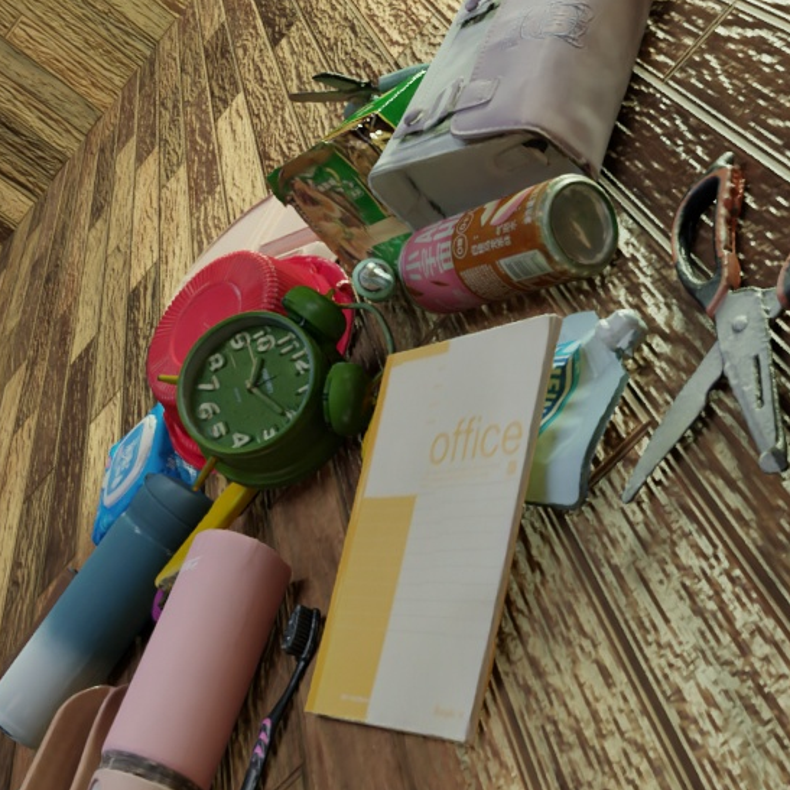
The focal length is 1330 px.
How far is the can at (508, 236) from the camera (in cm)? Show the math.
Edge pixels: (399, 278), (616, 213)
Actual size parallel to the image plane ~ 13.3 cm
Size in pixels = sqrt((616 - 399)**2 + (278 - 213)**2) = 227 px
Depth = focal length * actual size / size in pixels = 1330 * 13.3 / 227 = 77.9 cm
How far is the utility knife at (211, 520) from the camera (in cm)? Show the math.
Edge pixels: (244, 486), (161, 589)
Actual size parallel to the image plane ~ 9.0 cm
Size in pixels = sqrt((244 - 161)**2 + (589 - 486)**2) = 132 px
Depth = focal length * actual size / size in pixels = 1330 * 9.0 / 132 = 90.7 cm
